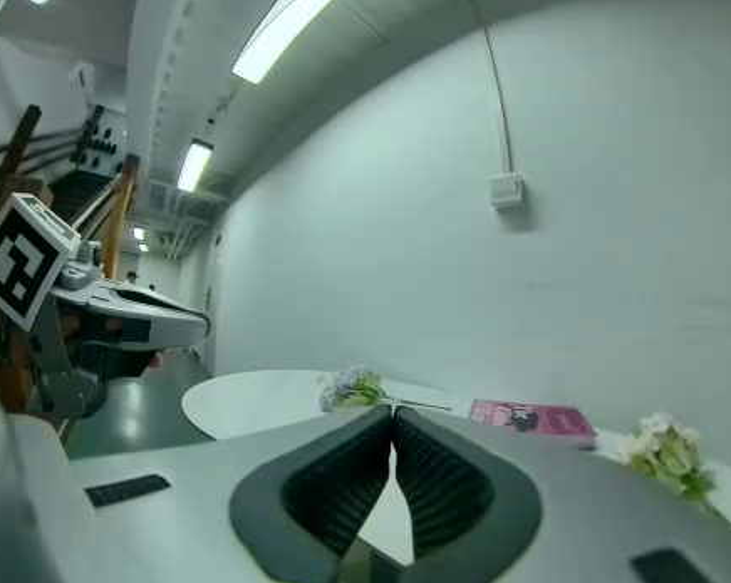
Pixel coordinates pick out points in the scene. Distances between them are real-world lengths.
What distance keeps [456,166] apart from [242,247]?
1.95 meters

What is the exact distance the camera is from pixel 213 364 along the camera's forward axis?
2499 mm

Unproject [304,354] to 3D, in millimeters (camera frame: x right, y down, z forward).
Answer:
(-310, 314, 1247)

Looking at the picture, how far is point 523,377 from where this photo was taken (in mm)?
541

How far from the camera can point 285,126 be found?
6.049ft

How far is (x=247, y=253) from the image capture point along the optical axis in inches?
78.22

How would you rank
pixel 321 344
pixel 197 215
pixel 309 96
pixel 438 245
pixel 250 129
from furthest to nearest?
1. pixel 197 215
2. pixel 250 129
3. pixel 309 96
4. pixel 321 344
5. pixel 438 245

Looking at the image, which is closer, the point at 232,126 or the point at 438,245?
the point at 438,245

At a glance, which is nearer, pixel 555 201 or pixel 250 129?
pixel 555 201

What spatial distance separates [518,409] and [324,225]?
1.10m

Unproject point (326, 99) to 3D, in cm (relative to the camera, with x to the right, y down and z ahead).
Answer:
(-28.5, -125.3, 142.4)

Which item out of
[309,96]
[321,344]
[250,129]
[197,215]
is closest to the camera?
[321,344]

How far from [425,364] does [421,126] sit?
866 mm

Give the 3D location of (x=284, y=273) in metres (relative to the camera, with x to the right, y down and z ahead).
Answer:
(-0.479, -0.103, 1.468)

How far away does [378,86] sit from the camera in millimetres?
1065

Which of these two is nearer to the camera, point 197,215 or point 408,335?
point 408,335

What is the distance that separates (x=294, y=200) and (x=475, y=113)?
1129mm

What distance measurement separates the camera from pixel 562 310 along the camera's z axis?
0.49 metres

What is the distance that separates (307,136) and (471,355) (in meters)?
1.62

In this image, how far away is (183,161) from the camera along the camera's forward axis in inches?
89.96

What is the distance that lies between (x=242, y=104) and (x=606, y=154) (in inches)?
88.78

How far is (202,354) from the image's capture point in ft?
9.73

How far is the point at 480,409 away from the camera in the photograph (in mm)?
472
